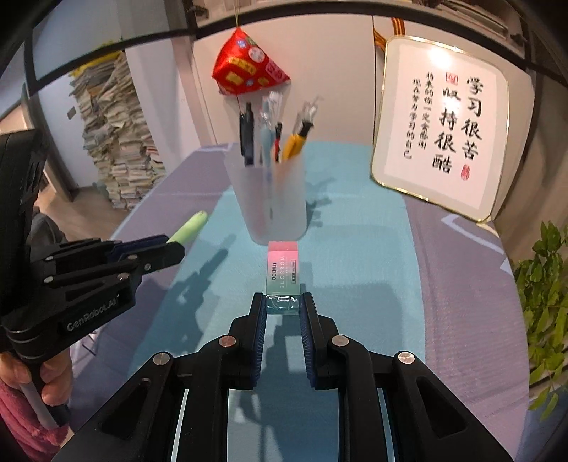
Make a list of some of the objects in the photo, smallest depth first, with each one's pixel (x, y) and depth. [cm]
- light blue pen: [267, 133], 14.1 cm
- black pen: [246, 119], 18.8 cm
- white plastic pen holder: [276, 210], 19.7 cm
- red hanging sachet: [241, 66], 37.0 cm

